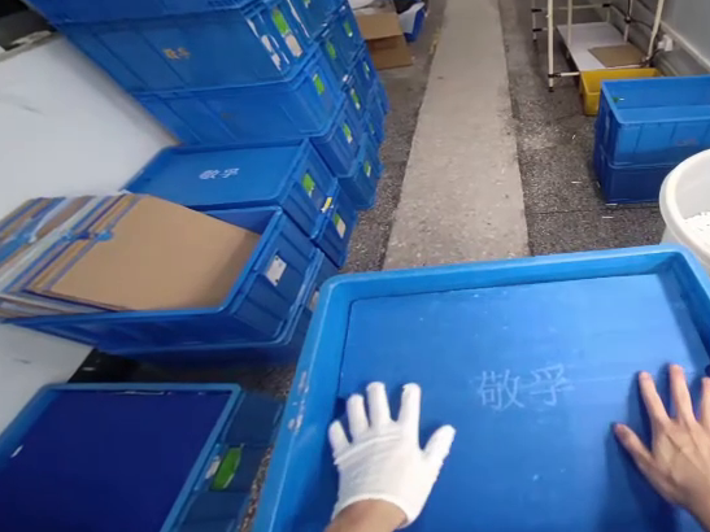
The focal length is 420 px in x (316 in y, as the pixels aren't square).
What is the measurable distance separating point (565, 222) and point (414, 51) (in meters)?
2.317

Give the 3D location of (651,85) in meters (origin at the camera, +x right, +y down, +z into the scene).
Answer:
(1.112, -0.911, 1.237)

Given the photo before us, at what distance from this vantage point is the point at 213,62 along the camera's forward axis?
4.230 ft

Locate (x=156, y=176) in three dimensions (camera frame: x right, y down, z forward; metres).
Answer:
(-0.625, -0.404, 1.625)

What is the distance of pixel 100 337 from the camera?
155.1 centimetres

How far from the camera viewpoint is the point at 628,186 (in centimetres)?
144.0

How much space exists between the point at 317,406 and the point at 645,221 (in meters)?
1.498

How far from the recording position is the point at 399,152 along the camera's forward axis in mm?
2193

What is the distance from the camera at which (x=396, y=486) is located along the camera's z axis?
0.501m

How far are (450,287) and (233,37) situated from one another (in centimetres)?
113.8

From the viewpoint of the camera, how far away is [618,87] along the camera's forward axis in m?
1.253

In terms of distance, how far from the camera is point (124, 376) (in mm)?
1890

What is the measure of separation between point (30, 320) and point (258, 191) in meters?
0.642

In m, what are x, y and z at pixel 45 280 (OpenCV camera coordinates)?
(-0.634, 0.017, 1.230)

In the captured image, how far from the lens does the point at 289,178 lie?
4.722 feet

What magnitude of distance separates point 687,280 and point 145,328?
4.370ft

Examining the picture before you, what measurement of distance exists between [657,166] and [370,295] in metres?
1.355

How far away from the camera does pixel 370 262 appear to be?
180.0cm
